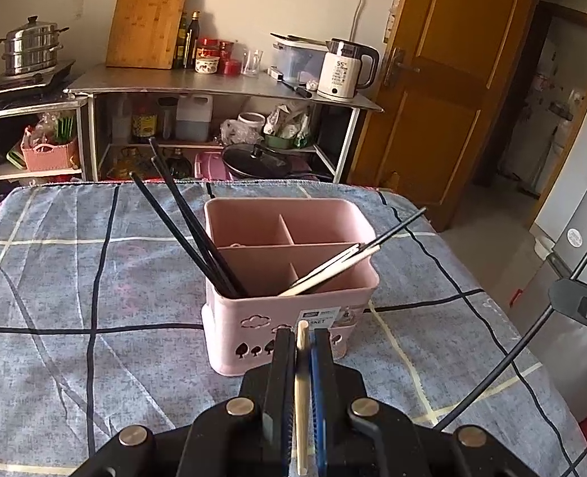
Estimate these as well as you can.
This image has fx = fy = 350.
The distance from the camera to pixel (x=103, y=179) is 126.0 cm.
Measured from the camera, pixel (x=85, y=428) is 23.0 cm away.
The range from the camera to pixel (x=297, y=298) is 27.4 cm.
